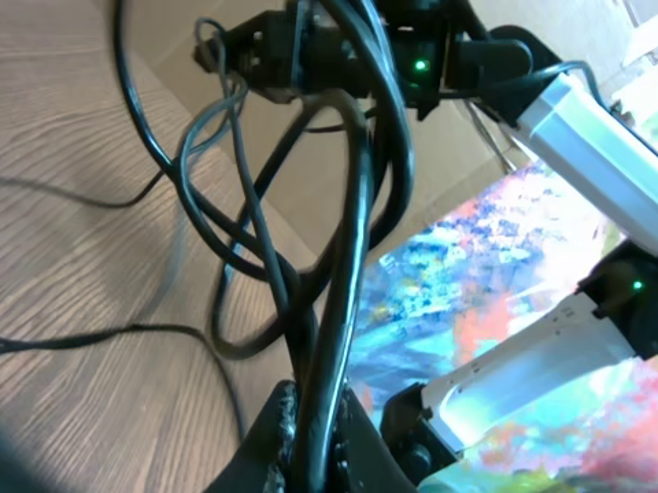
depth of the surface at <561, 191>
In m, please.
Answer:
Approx. 0.96 m.
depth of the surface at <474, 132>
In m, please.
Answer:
Approx. 0.89 m.
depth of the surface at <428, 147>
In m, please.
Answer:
Approx. 0.90 m.
